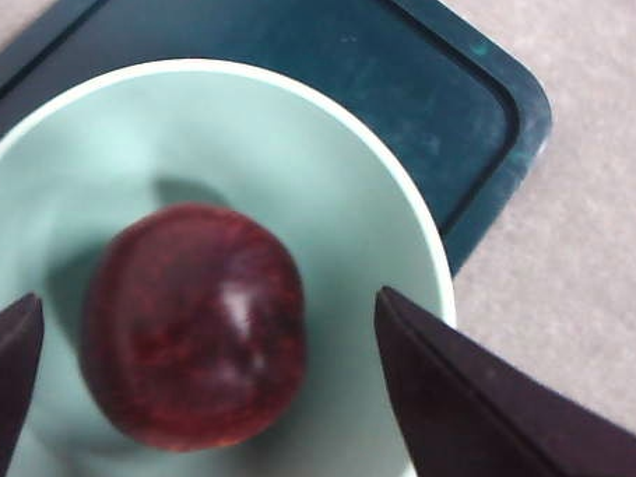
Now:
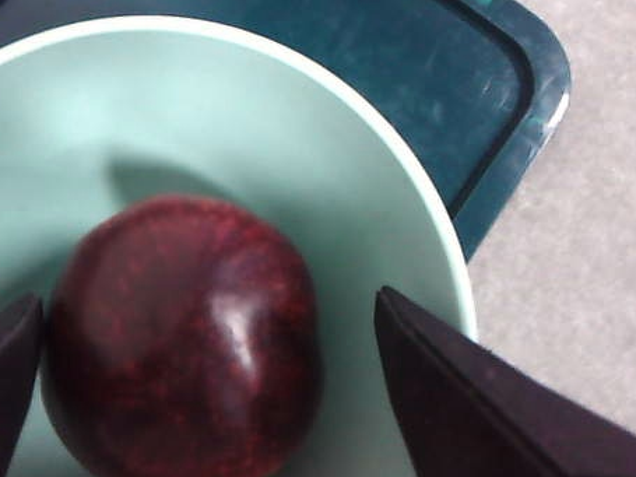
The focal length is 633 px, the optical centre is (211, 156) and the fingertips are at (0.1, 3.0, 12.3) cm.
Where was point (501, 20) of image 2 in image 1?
[492, 68]
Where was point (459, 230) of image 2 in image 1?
[450, 246]
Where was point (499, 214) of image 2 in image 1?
[485, 235]
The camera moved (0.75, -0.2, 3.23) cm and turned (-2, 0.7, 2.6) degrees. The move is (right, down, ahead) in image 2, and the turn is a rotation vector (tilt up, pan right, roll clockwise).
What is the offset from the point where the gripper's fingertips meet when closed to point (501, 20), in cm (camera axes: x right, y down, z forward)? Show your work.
Same point in image 1: (492, 68)
Lens distortion: small
With the camera's turn undone = (492, 68) rotated by (2, -0.7, -2.6) degrees = (480, 33)
Disparity in x = 480 − 501 = -21 px
Pixels from centre = 480 − 211 = 269 px
Depth = (focal length × move right − pixels from centre × move ahead) / disparity = (633 × 0.75 − 269 × 3.23) / (-21) = (474.75 − 868.87) / (-21) = -394.12 / (-21) = 18.8 cm
Right of the camera = (x − centre x) × depth / focal length = (501 − 211) × 18.8 / 633 = 8.6 cm
Down from the camera = (y − centre y) × depth / focal length = (20 − 156) × 18.8 / 633 = -4.0 cm
From the fingertips = (right, down, depth) − fingertips = (8.6, -4.0, 18.8) − (0.1, 3.0, 12.3) = (8.5, -7.0, 6.5) cm
Is that point where the fingertips would close? no
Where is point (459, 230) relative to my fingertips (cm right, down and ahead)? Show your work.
Same point in image 1: (450, 246)
Lens distortion: small
With the camera's turn undone = (450, 246) rotated by (2, -0.7, -2.6) degrees = (444, 213)
Disparity in y = 213 − 230 = -17 px
Pixels from centre = 213 − 156 = 57 px
Depth = (focal length × move down − pixels from centre × move ahead) / disparity = (633 × (-0.2) − 57 × 3.23) / (-17) = (-126.6 − 184.11) / (-17) = -310.71 / (-17) = 18.3 cm
Right of the camera = (x − centre x) × depth / focal length = (459 − 211) × 18.3 / 633 = 7.2 cm
Down from the camera = (y − centre y) × depth / focal length = (230 − 156) × 18.3 / 633 = 2.1 cm
From the fingertips = (right, down, depth) − fingertips = (7.2, 2.1, 18.3) − (0.1, 3.0, 12.3) = (7.1, -0.9, 6.0) cm
Is that point where the fingertips would close? no
